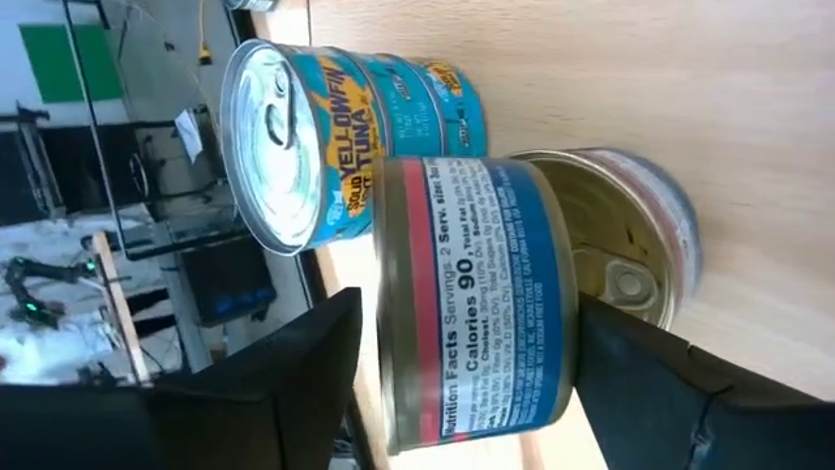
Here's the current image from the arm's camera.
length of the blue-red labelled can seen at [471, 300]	6.7 cm
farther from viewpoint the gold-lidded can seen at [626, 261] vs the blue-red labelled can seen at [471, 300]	The gold-lidded can
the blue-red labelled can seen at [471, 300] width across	4.4 cm
